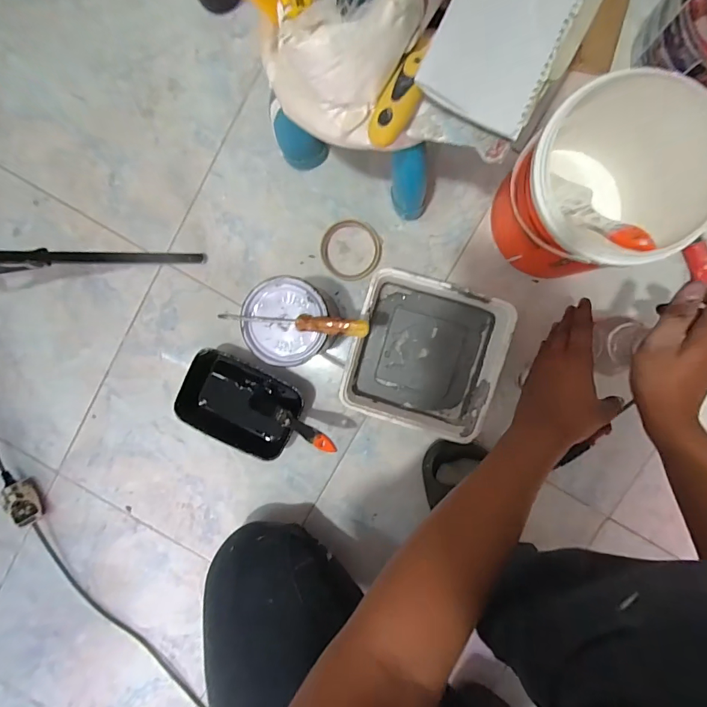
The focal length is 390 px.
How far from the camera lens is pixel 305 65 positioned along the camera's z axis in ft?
1.096

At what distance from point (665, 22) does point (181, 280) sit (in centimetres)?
71.6

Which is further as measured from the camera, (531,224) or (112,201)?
(112,201)

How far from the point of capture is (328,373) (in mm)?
605

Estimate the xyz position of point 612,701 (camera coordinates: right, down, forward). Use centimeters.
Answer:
(12.6, 17.0, 19.1)

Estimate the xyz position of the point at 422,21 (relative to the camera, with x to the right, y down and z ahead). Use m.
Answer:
(0.059, -0.286, 0.337)

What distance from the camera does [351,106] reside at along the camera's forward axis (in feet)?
1.197

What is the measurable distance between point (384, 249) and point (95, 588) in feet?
2.391

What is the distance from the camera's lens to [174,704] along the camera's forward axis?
26.42 inches

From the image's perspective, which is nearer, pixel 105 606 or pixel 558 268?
pixel 558 268

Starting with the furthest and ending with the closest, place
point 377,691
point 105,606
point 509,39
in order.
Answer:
point 105,606 > point 509,39 > point 377,691

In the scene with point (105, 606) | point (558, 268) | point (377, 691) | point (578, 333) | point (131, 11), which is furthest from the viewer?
point (105, 606)

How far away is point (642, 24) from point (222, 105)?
0.596 m

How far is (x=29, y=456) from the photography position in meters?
0.641

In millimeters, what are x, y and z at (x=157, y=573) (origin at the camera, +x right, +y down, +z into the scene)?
(-322, 361, 642)

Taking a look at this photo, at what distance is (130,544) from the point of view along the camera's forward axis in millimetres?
652

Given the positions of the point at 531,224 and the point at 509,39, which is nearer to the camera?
the point at 509,39

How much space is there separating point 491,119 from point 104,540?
80.1 centimetres

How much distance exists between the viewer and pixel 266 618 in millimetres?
456

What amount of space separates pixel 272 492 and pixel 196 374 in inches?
8.72

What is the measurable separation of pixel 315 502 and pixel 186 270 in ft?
1.357

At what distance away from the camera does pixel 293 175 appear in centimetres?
57.8

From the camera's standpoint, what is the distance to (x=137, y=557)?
0.646 meters
